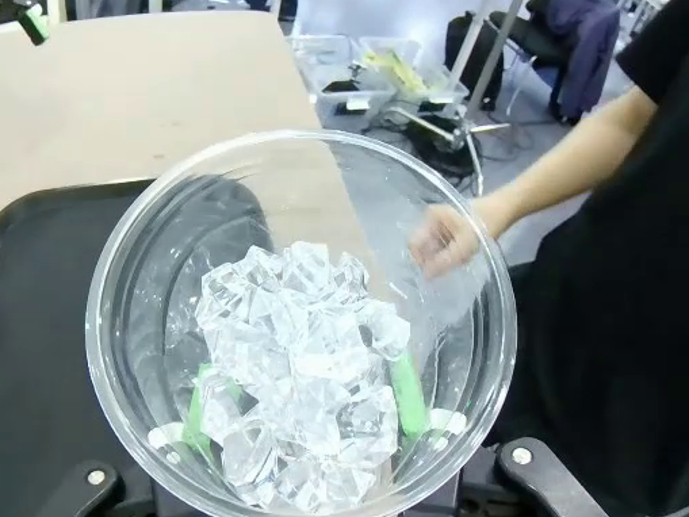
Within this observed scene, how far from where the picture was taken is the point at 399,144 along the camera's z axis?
6.130 ft

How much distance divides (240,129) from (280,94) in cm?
9.0

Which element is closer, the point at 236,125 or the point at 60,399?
the point at 60,399

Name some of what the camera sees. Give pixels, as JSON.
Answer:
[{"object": "ice cubes", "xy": [294, 349]}]

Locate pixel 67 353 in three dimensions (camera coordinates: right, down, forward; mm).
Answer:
(-208, 70, 325)

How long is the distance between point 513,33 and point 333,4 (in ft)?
3.584

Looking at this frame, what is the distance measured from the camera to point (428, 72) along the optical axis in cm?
213.1

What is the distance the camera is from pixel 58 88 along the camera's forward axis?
0.519 metres

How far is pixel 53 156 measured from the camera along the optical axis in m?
0.447

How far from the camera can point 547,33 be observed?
219.1 centimetres

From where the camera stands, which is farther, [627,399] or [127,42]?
[127,42]

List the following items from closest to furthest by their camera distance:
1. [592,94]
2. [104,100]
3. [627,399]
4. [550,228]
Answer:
[627,399] < [104,100] < [550,228] < [592,94]

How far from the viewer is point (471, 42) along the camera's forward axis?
2.064 m

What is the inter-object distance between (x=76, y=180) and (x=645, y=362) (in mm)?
534

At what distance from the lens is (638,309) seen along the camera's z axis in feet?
1.114

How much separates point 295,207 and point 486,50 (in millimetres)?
2233

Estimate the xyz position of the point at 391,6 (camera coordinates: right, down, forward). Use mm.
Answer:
(308, -1579, 2807)

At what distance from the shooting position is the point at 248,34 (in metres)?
0.669
